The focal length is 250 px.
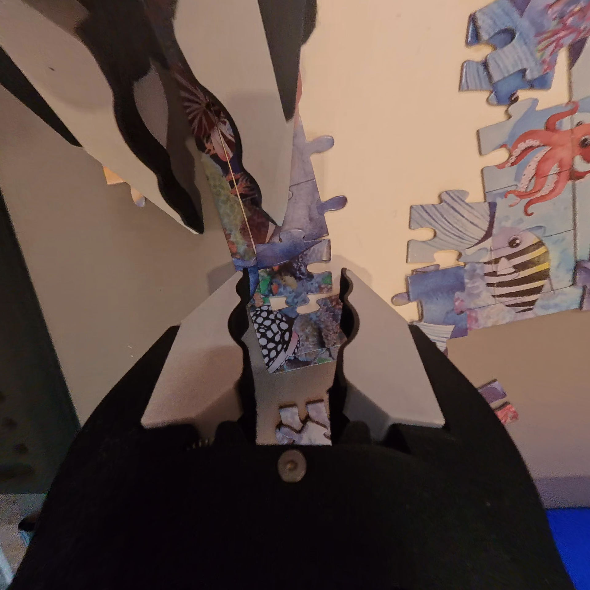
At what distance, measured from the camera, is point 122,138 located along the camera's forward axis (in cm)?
9.4

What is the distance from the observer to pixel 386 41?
5.16 inches

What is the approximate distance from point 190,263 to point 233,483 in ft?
0.463

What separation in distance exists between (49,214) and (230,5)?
0.173 meters

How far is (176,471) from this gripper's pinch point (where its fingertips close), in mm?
118

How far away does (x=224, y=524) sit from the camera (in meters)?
0.042

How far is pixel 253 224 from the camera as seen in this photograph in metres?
0.155

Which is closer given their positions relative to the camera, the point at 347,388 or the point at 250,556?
the point at 250,556

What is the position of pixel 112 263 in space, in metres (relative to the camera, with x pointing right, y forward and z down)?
(-0.122, 0.165, -0.021)

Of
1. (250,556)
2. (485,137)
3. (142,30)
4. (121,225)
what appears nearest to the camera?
(250,556)

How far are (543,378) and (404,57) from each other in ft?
0.709

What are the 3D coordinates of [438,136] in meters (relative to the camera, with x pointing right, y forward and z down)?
(0.081, 0.140, -0.089)

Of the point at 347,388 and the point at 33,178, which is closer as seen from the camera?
the point at 347,388

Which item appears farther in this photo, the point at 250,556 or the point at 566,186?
the point at 566,186

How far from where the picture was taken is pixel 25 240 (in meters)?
0.164

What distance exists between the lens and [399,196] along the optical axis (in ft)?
0.486

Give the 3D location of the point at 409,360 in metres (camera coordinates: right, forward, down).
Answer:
(0.036, 0.078, 0.021)

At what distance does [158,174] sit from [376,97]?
12.3cm

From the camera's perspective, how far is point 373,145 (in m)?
0.142

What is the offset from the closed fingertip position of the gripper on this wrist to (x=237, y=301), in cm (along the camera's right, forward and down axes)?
(-2.4, -5.0, 1.8)

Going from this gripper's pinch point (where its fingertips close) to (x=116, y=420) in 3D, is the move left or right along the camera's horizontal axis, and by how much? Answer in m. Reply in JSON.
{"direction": "left", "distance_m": 0.044}

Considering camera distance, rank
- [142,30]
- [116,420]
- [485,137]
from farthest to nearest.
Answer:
[485,137] > [142,30] > [116,420]

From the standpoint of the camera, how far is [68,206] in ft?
0.519

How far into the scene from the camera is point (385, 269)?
15.8cm

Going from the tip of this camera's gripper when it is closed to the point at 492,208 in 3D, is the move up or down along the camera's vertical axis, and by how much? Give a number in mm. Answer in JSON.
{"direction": "up", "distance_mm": 36}

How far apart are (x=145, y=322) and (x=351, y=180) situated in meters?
0.165

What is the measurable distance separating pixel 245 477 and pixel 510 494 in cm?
5.2
